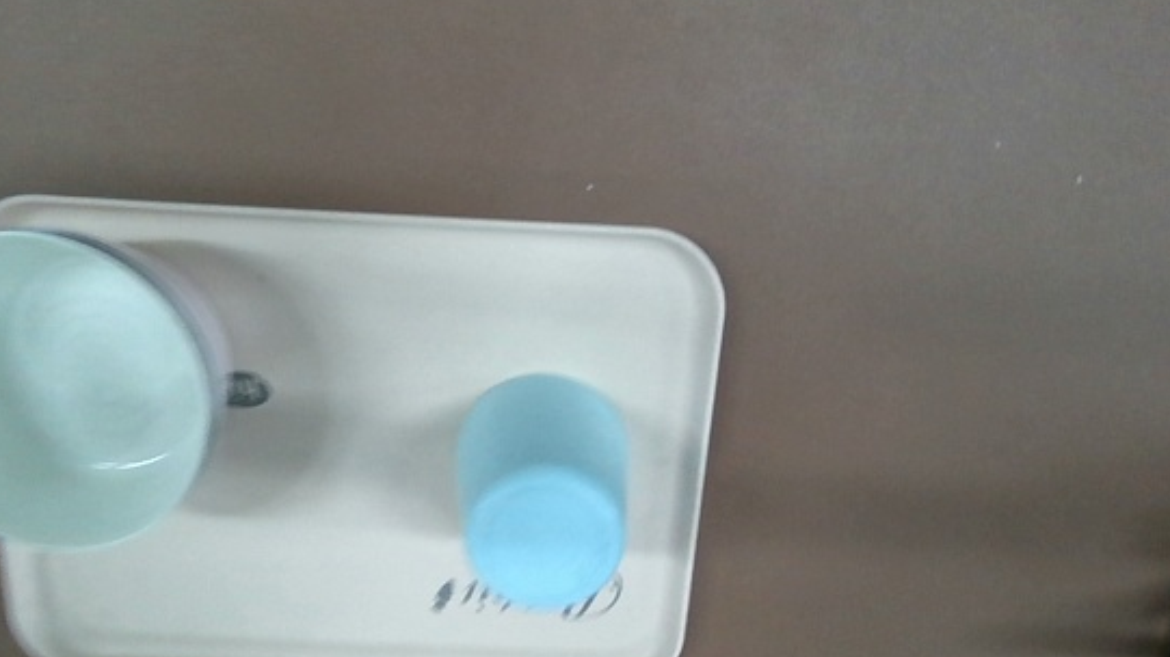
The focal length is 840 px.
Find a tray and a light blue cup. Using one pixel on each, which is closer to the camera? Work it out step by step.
Tray: pixel (308, 569), depth ≈ 38.0 cm
Light blue cup: pixel (543, 441), depth ≈ 30.1 cm
Comparison: 30.1 < 38.0
Closer: light blue cup
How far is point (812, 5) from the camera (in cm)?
31.4
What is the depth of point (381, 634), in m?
0.39
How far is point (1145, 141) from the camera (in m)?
0.33
